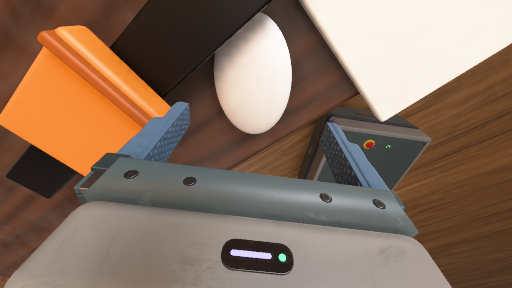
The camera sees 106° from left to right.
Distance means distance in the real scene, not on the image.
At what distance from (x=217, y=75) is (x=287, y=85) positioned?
0.078m

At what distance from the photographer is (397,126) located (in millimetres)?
909

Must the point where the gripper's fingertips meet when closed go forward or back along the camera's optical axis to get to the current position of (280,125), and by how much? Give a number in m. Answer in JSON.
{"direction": "forward", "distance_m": 0.112}

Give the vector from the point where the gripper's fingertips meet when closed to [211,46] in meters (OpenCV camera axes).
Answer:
(-0.040, -0.068, 0.008)

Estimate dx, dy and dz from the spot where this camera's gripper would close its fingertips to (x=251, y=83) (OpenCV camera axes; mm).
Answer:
(-6, -47, 44)

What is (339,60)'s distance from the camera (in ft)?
0.706

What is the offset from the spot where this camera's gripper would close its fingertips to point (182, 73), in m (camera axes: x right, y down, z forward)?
(-0.070, -0.049, 0.022)

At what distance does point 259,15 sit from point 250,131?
0.419 ft

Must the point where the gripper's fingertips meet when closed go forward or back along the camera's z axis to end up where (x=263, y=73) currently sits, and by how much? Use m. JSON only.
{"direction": "forward", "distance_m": 0.037}

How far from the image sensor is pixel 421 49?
0.201m

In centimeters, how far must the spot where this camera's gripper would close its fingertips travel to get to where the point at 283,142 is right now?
103.9

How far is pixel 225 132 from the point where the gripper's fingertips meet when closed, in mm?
128

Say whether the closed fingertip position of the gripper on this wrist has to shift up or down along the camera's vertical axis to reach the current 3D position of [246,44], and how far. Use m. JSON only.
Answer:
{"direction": "up", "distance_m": 0.079}

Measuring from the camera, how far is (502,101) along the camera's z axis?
3.333ft

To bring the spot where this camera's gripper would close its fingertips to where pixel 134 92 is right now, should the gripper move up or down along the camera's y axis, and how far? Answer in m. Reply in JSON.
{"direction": "up", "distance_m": 0.026}

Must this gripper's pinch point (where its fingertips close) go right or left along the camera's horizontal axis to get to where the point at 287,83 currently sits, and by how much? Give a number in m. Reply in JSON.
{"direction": "right", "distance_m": 0.033}

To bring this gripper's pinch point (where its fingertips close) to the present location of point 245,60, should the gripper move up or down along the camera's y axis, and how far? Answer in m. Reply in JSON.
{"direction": "up", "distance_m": 0.066}

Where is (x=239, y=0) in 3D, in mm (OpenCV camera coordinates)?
(-13, -112, 152)

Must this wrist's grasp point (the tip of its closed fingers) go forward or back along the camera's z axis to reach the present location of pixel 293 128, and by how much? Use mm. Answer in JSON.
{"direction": "forward", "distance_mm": 114}

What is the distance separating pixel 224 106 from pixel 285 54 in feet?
0.302
